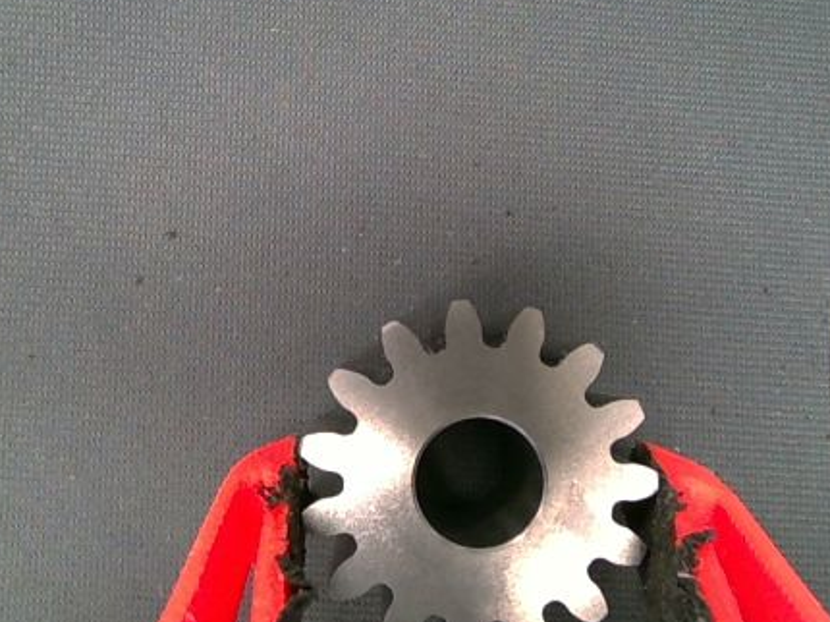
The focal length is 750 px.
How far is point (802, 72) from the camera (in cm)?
12.0
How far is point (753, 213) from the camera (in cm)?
11.8
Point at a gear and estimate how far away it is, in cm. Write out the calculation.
Location: (458, 561)
Edge pixels: (308, 525), (611, 453)
Span in pixels = √((611 − 308)² + (525 − 453)²) = 311 px
Physical span ≈ 3.6 cm
Depth = focal length × physical span / span in pixels = 750 × 3.6 / 311 = 8.7 cm
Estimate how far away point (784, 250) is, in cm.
11.8
